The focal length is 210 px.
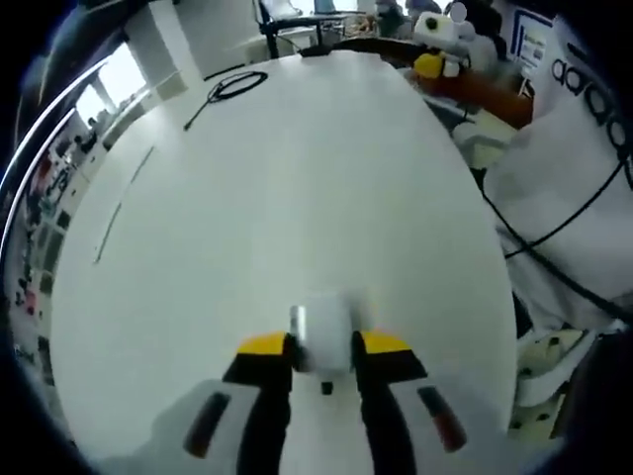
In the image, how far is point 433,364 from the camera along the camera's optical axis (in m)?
0.112

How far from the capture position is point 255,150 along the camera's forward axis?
242mm

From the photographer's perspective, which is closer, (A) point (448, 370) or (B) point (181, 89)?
(A) point (448, 370)

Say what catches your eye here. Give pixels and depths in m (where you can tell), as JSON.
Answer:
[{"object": "table", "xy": [297, 198], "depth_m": 0.195}, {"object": "white sleeve", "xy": [584, 129]}, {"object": "white adapter", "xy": [323, 334], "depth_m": 0.107}]

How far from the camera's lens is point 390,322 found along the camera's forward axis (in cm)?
13.4

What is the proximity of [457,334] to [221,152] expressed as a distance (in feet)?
1.119

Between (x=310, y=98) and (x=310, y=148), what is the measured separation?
0.151 m

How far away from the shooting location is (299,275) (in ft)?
0.522

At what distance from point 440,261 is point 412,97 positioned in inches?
11.76

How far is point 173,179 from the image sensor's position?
25.0cm

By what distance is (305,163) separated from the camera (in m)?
0.216

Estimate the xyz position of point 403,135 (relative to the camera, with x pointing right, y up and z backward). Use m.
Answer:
(0.104, 0.128, -0.224)

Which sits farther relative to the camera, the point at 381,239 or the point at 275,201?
the point at 275,201

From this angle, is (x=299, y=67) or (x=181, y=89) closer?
(x=299, y=67)

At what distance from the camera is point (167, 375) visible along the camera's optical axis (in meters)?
0.124

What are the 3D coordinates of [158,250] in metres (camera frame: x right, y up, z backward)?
(-0.191, -0.016, -0.191)

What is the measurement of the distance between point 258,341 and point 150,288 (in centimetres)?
17.5

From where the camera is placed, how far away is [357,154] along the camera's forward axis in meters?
0.213
